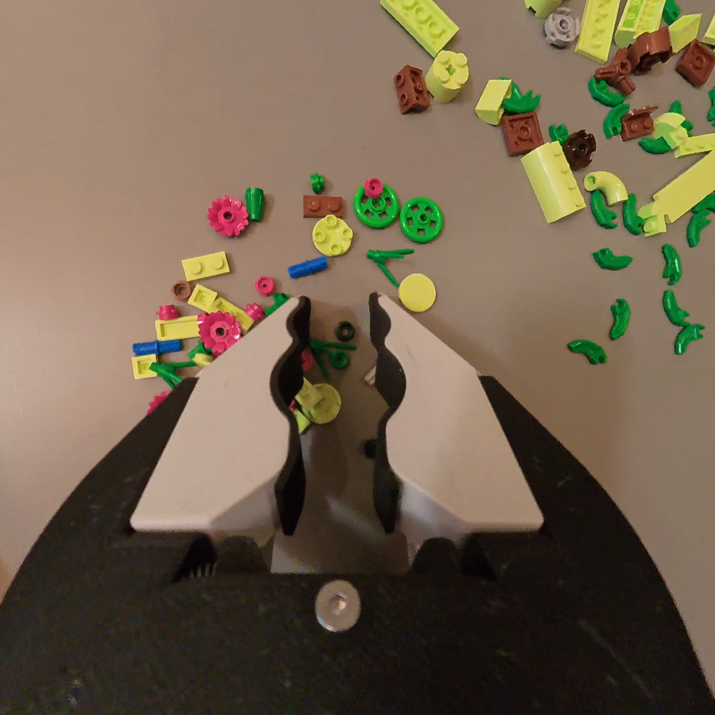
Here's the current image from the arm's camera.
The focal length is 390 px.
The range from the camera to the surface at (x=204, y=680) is 1.8 inches.
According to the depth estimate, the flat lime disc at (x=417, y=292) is 6.3 inches from the camera.
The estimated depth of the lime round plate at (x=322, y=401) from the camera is 6.0 inches.
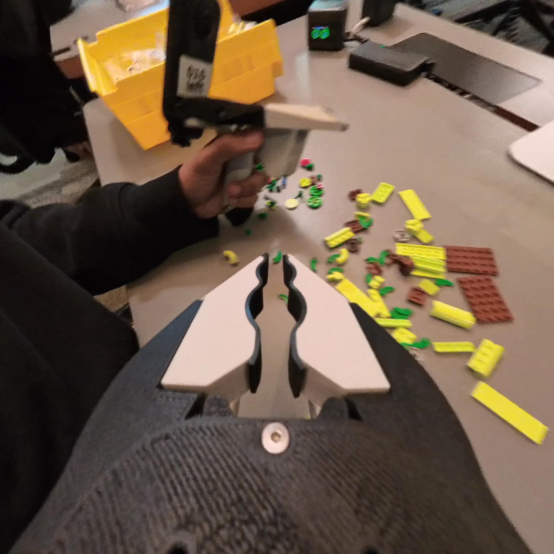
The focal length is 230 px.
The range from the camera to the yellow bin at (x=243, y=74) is 15.3 inches.
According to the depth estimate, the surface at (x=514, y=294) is 9.2 inches from the camera.
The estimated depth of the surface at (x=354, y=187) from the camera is 12.6 inches.
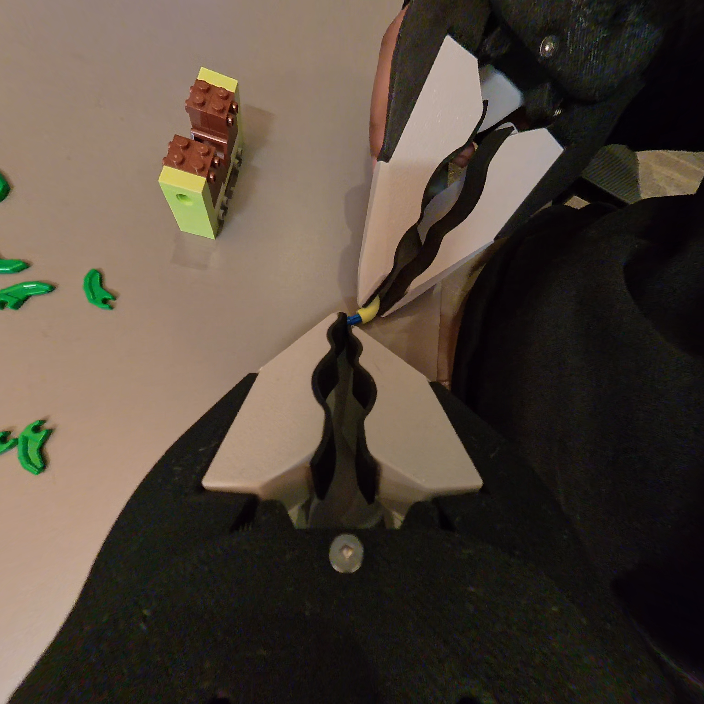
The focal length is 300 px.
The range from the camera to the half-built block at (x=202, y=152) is 4.8 inches.
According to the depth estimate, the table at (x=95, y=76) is 6.0 inches from the camera.
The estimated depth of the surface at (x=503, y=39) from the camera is 4.0 inches.
